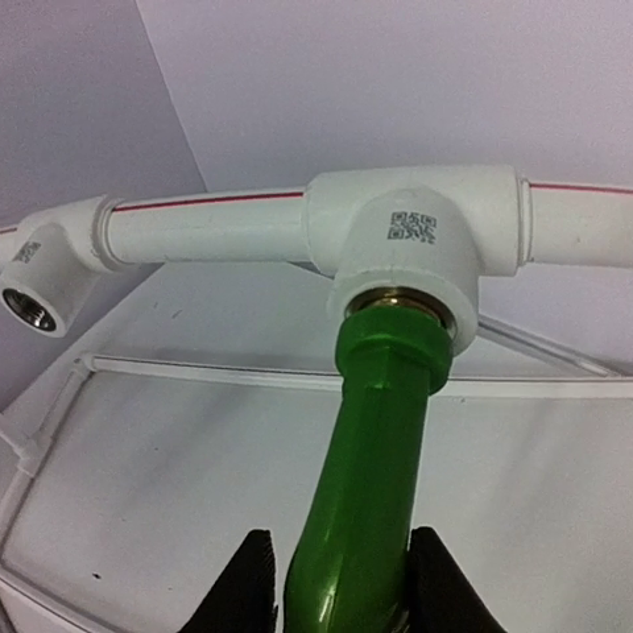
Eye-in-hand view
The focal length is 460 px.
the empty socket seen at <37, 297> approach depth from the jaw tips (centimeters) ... 7.3
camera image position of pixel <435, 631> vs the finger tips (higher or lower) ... lower
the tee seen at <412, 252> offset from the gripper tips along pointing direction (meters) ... 0.036
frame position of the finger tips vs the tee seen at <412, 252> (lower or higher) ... lower
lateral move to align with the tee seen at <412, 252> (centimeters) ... right by 1.4
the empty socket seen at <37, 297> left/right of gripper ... left
